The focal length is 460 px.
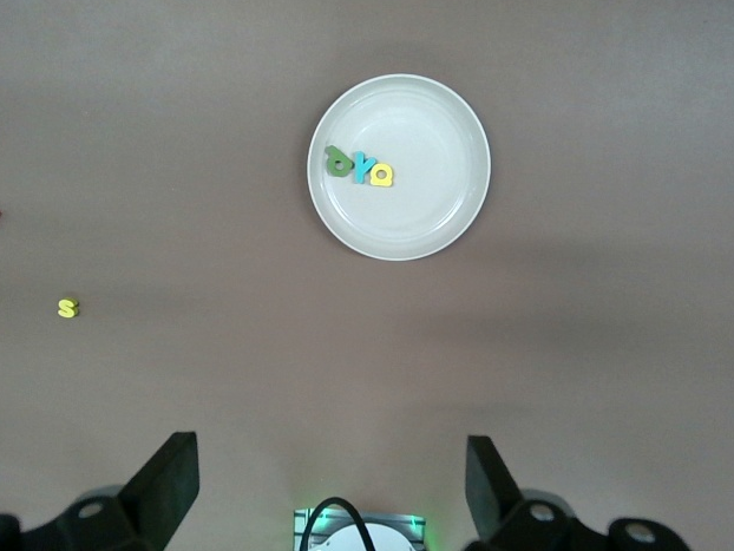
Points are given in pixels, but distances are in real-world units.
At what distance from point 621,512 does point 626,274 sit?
1.237 ft

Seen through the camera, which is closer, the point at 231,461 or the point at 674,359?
the point at 674,359

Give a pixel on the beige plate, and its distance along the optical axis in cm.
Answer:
(400, 165), 51.2 cm

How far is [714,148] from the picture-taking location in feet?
1.656

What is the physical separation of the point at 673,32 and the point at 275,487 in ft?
2.452

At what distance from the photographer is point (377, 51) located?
480mm

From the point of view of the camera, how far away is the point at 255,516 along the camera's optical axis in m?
0.682

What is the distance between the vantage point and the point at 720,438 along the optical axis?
2.046 feet

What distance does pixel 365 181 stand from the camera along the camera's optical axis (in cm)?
51.7

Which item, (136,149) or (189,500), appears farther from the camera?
(136,149)

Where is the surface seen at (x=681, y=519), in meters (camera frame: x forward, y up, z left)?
(0.670, -0.363, -0.467)

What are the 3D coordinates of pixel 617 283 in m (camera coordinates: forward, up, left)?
(0.556, -0.010, -0.307)

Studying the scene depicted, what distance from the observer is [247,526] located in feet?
2.260

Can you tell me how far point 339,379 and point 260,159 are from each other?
0.295 metres

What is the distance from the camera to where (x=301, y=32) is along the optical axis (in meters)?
0.475

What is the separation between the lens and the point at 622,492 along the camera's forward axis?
25.83 inches

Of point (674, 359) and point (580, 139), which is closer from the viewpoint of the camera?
point (580, 139)

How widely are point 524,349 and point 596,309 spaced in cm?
10.1
